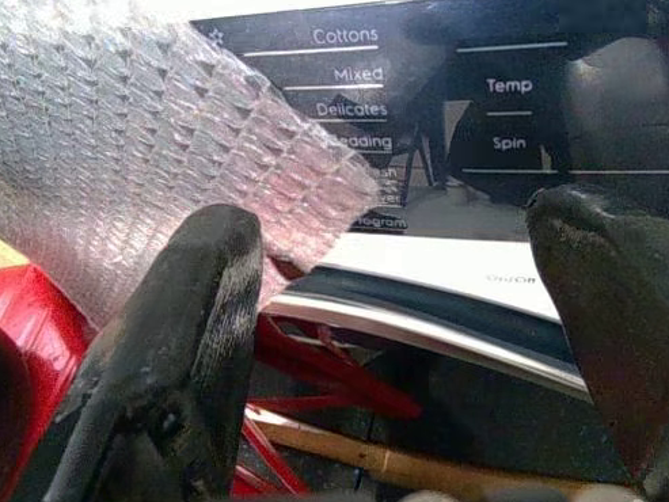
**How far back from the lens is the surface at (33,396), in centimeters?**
The camera is 37 centimeters from the surface at (33,396).

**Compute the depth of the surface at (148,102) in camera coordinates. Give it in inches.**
6 inches.

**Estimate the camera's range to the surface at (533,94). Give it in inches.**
Roughly 6 inches from the viewpoint.

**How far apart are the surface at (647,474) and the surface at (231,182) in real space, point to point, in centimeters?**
roughly 12 centimeters

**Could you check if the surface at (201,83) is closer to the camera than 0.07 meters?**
no

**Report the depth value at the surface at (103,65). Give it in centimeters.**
Somewhere near 14 centimeters.

